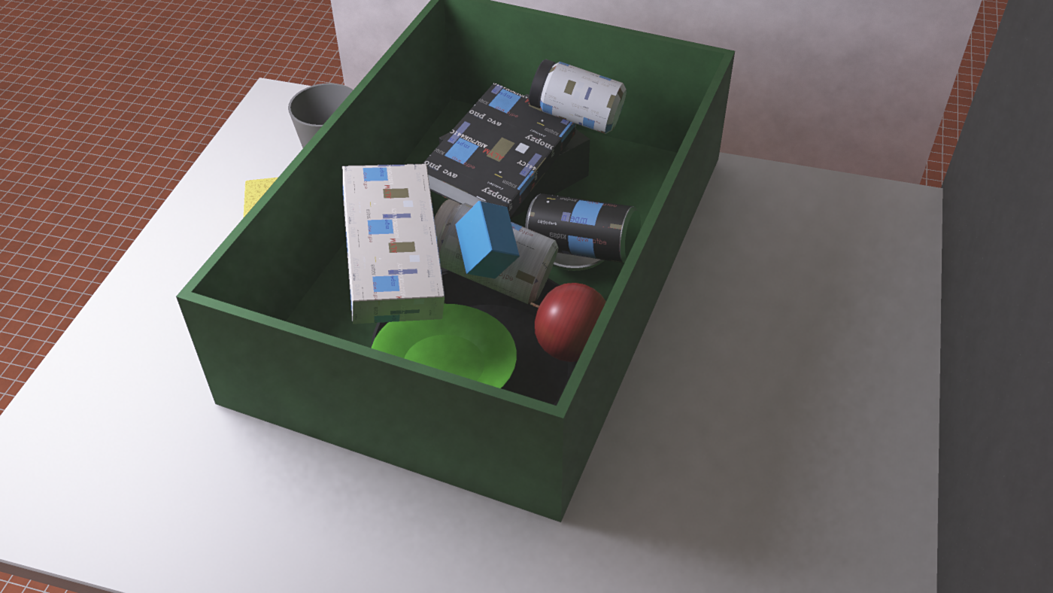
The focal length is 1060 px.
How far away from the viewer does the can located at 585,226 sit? 1.2 metres or so.
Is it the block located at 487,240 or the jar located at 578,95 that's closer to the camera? Going with the block.
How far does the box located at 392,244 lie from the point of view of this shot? Somewhere near 1.1 metres.
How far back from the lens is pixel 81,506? Pixel 81,506 sits about 1.1 metres away.
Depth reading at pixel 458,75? Roughly 1.5 metres.
